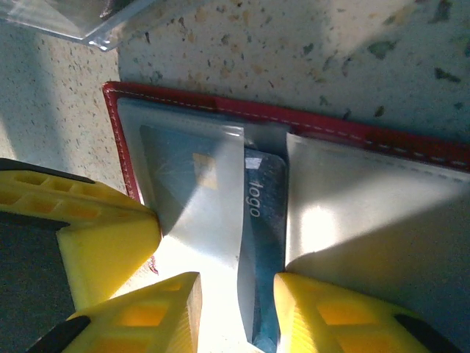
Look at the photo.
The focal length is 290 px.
Q1. In the end effector's frame, what's the up/down move from the current aim to the holder at (353, 128)?
A1. Roughly 5.5cm up.

Q2. camera view, up or down, to get the fingers pointed at the blue credit card at (262, 220)
A2. It has to go up to point at the blue credit card at (262, 220).

Q3. Lateral offset direction of the holder at (353, 128) relative to the TCP: left or right?
A3. That's right.

Q4. Which way is the blue credit card at (262, 220) from the fingertips, left or right, and how far?
A4. Maybe 0.6cm right.

Q5. depth of the blue credit card at (262, 220)
A5. Roughly 8.2cm.

